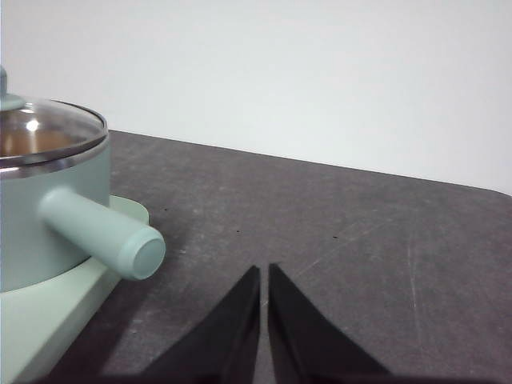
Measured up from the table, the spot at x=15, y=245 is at 0.090 m.
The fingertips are 0.157 m off the table.
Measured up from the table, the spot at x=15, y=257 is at 0.081 m.
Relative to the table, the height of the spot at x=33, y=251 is 0.083 m.
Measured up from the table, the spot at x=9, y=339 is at 0.056 m.
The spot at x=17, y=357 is 0.056 m above the table.
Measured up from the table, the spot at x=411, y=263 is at 0.000 m.
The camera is 0.234 m above the table.
